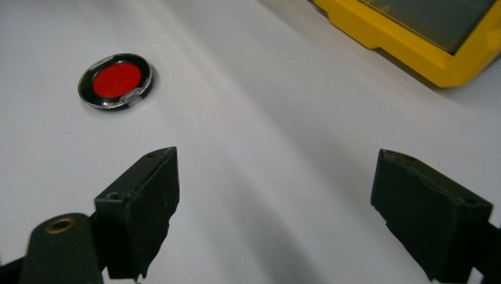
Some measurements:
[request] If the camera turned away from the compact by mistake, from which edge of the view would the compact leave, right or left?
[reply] Left
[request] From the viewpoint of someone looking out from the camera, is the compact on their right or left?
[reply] Left
